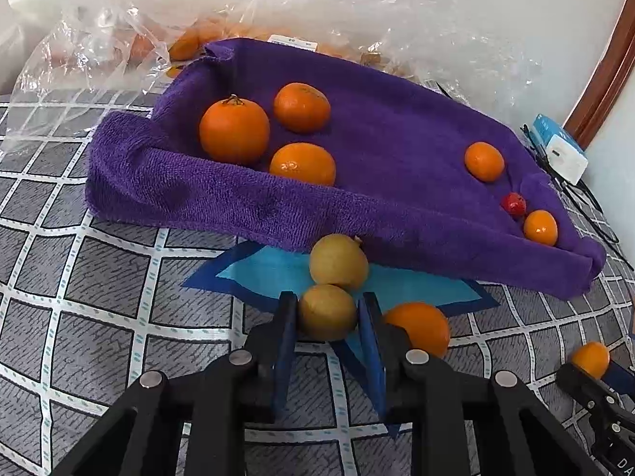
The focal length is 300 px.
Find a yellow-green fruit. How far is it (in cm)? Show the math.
Location: (327, 313)
Opposite edges: (327, 284), (327, 341)
Apparent size = 341 - 284 = 57 px
Physical size: about 2.3 cm
Depth = focal length * physical size / apparent size = 300 * 2.3 / 57 = 12.1 cm
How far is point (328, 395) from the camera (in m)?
0.11
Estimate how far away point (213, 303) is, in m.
0.12
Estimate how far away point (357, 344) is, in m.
0.13
